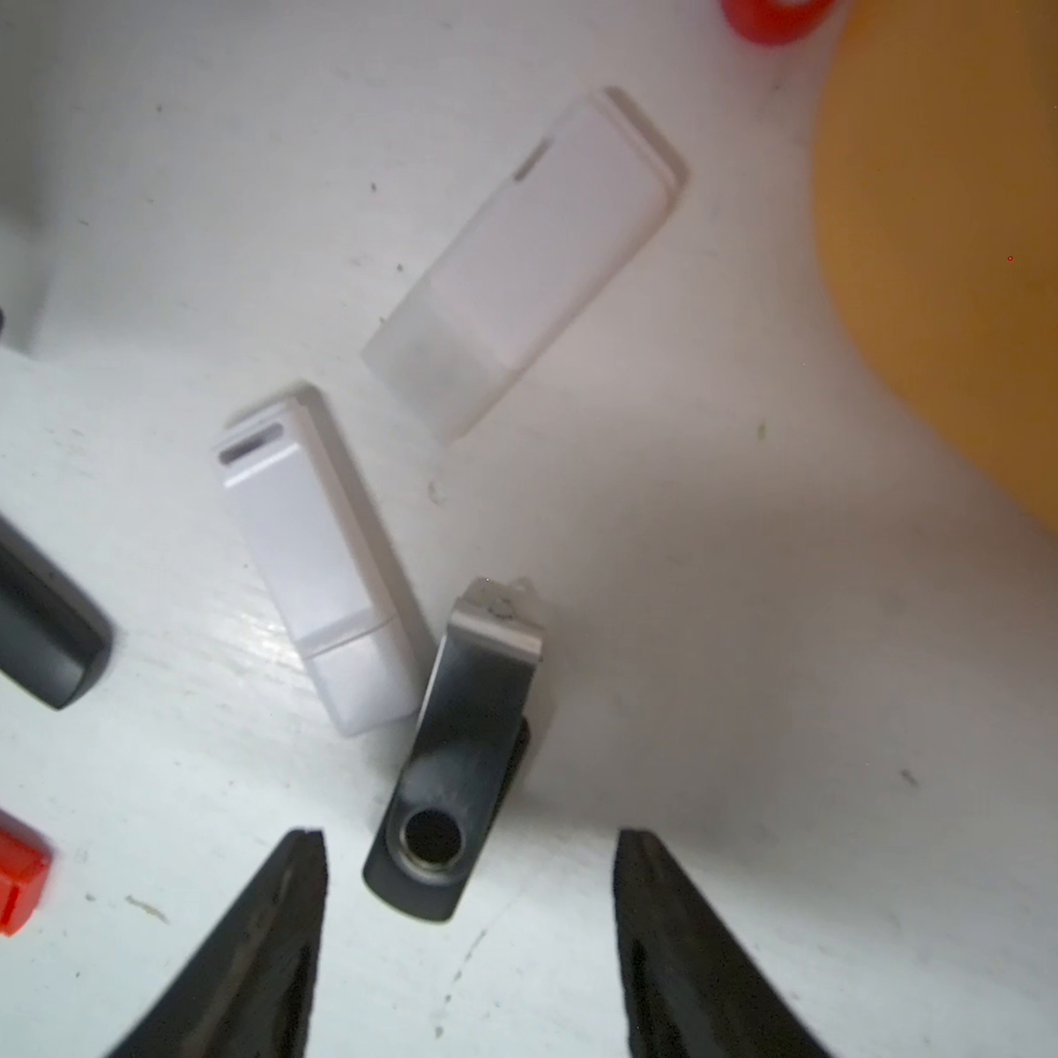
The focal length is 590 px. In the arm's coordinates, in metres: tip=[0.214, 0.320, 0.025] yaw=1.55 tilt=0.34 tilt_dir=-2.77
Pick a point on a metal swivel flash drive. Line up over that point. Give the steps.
Metal swivel flash drive: at (459, 742)
Going straight down, the gripper lands at: (462, 827)
Error right in the image ≈ 0.000 m
Error up in the image ≈ 0.015 m
Image right, in the arm's axes = (cos(yaw), sin(yaw)) = (cos(1.55), sin(1.55)) = (0.021, 1.000)
Image up, in the arm's axes = (-sin(yaw), cos(yaw)) = (-1.000, 0.021)
Move = error right × image right + error up × image up = 0.000 × (0.021, 1.000) + 0.015 × (-1.000, 0.021) = (-0.015, 0.000) m
Goal = tip + move = (0.214, 0.320) + (-0.015, 0.000) = (0.199, 0.320) m
Distance to move = √((-0.015)² + 0.000²) = 0.015 m
Already lined up (within 0.02 m)? 0.015 < 0.02, so yes
